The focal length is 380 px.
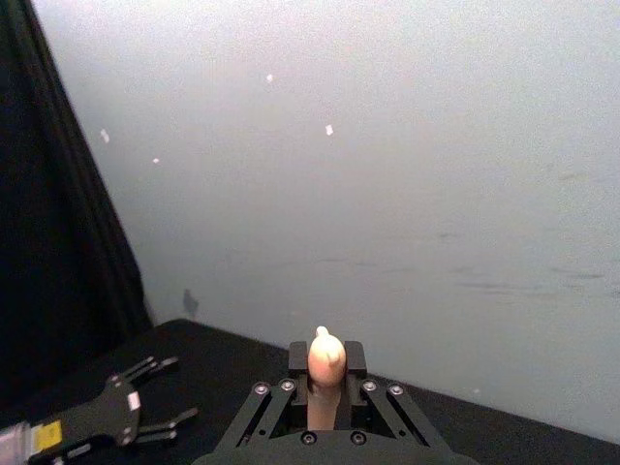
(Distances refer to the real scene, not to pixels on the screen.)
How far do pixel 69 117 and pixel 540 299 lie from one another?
1.00 metres

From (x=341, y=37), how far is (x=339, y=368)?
38.8 centimetres

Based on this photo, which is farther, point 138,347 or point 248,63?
point 138,347

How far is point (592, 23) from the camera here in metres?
0.29

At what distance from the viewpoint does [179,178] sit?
0.72 m

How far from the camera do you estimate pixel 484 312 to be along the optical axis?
426 mm

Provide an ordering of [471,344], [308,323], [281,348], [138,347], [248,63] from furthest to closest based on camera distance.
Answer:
[138,347]
[281,348]
[308,323]
[248,63]
[471,344]

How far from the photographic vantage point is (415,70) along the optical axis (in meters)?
0.39

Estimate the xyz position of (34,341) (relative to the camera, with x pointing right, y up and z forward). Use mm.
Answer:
(-627, -249, 867)

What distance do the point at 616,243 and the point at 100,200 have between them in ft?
3.22

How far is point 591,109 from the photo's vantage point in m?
0.31

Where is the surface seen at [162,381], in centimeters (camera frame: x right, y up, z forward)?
(-25.8, -26.3, 67.2)

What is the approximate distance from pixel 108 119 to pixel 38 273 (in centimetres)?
39.1

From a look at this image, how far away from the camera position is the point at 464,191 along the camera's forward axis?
1.298 ft

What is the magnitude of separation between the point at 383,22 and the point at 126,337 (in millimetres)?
934

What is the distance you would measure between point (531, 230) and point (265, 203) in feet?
1.19

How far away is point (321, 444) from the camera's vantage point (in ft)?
0.32

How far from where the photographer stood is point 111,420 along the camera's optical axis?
373 mm

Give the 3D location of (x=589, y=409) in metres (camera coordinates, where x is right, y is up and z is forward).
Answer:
(0.290, -0.182, 0.390)

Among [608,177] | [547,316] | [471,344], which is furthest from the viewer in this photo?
[471,344]

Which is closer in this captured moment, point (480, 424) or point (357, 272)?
point (480, 424)

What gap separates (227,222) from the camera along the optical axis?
2.201 ft

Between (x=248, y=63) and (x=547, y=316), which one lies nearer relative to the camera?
(x=547, y=316)
